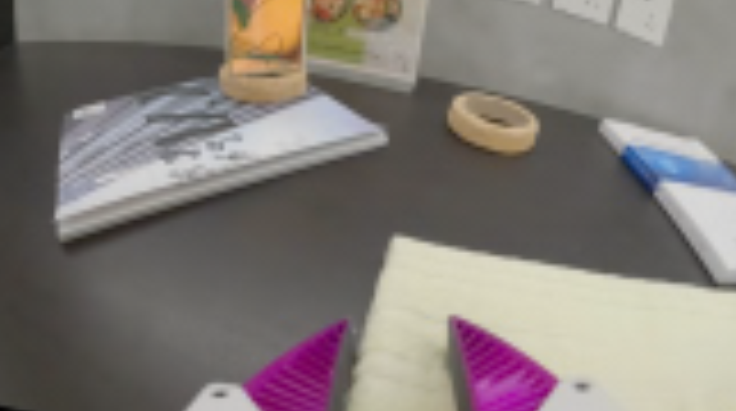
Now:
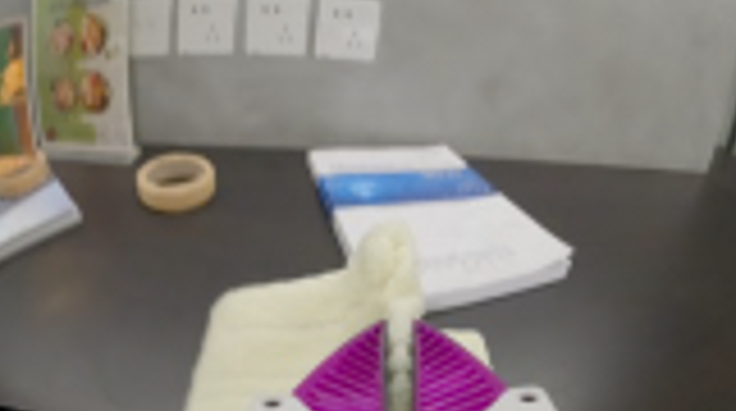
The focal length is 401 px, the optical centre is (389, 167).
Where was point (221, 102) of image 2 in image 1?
[515, 51]
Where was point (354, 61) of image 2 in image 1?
[646, 42]
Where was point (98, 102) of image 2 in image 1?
[378, 18]
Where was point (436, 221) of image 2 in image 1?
[726, 207]
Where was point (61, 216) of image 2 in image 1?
[365, 135]
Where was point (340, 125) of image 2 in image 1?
[620, 100]
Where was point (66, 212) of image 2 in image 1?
[368, 131]
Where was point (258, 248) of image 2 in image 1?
[606, 206]
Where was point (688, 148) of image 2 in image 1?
out of view
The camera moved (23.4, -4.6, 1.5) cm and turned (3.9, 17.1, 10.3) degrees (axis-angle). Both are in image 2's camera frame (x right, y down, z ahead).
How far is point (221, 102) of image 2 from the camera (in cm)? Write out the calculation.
In image 1: (515, 51)
Lens distortion: too large to triangulate
Estimated depth ≈ 55.2 cm
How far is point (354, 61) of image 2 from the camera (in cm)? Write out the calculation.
In image 1: (646, 42)
Lens distortion: too large to triangulate
Estimated depth ≈ 56.4 cm
